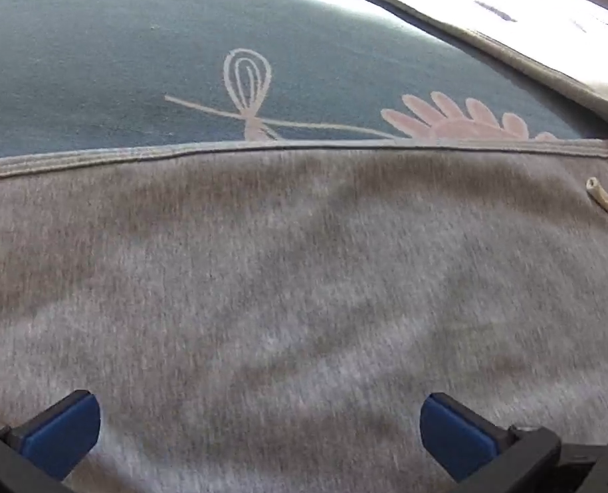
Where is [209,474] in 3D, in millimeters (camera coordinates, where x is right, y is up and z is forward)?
(-30, -75, 149)

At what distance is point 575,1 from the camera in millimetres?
477

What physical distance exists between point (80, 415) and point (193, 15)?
269 millimetres

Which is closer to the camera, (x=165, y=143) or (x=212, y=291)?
(x=212, y=291)

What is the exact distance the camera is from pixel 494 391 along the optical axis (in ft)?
0.604

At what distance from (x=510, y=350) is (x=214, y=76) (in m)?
0.205

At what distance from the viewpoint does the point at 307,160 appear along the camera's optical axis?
0.732 ft

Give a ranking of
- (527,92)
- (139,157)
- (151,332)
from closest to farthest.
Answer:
1. (151,332)
2. (139,157)
3. (527,92)

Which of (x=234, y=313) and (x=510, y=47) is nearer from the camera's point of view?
(x=234, y=313)

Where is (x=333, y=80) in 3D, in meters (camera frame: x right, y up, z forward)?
(0.018, 0.097, 0.278)

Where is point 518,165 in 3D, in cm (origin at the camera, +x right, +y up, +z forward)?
(11.9, 4.6, 25.4)

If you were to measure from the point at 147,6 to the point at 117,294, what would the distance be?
8.77 inches

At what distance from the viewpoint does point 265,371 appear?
6.78 inches

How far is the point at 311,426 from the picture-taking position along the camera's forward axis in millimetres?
164

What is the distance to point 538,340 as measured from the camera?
0.666ft

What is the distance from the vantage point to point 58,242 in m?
0.185

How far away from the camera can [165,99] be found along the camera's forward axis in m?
0.243

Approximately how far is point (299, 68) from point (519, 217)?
14.8cm

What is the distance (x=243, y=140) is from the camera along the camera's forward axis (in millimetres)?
238

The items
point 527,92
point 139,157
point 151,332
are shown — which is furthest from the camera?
point 527,92

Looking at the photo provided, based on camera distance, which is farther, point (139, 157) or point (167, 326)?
point (139, 157)

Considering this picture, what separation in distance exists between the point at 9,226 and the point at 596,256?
0.289 metres

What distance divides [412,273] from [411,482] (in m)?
0.087
